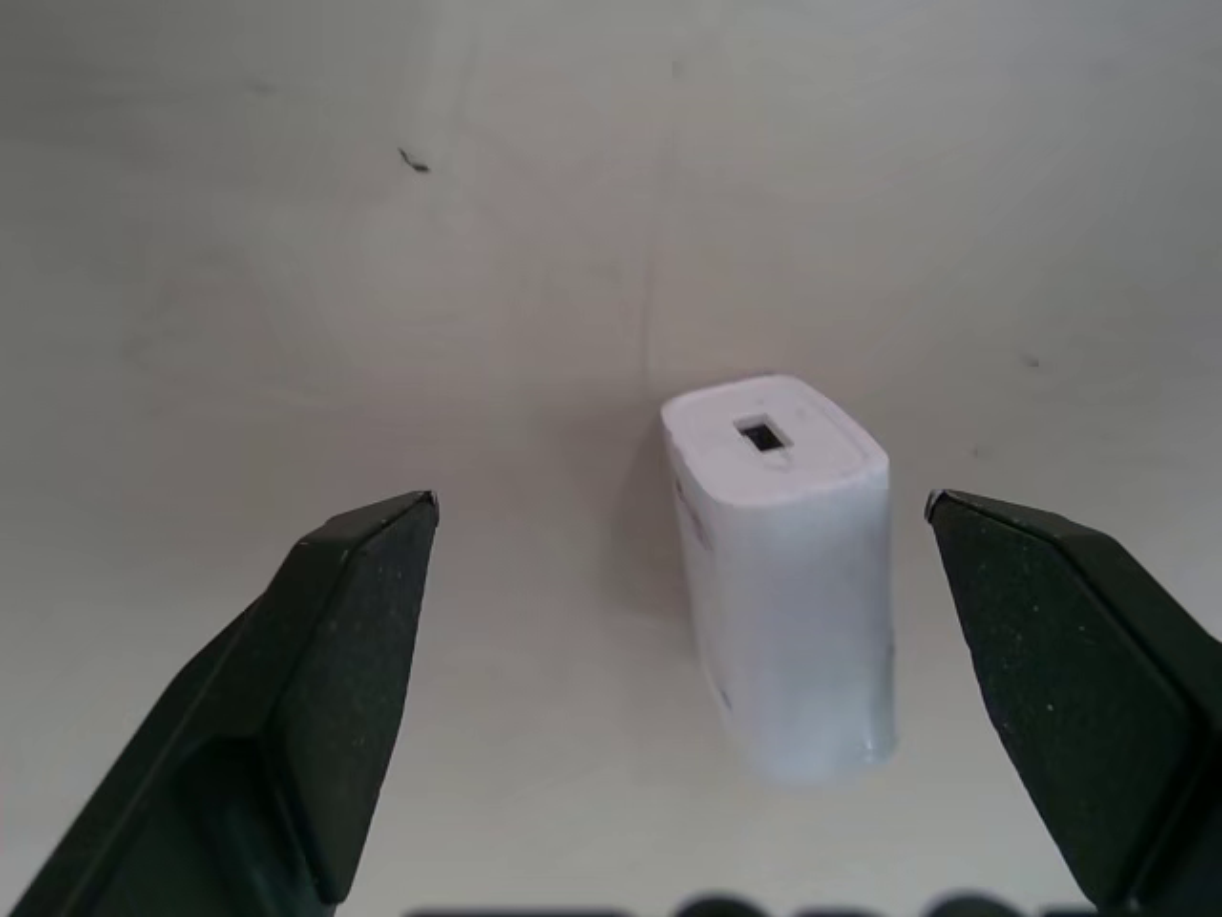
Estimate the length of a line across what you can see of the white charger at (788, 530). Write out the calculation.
Actual size ≈ 5.7 cm
Edges: (765, 377), (827, 777)
Apparent size = √((827 - 765)² + (777 - 377)²) = 405 px
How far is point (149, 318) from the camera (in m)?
0.096
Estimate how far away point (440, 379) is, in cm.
10.5
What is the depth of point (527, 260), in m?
0.101
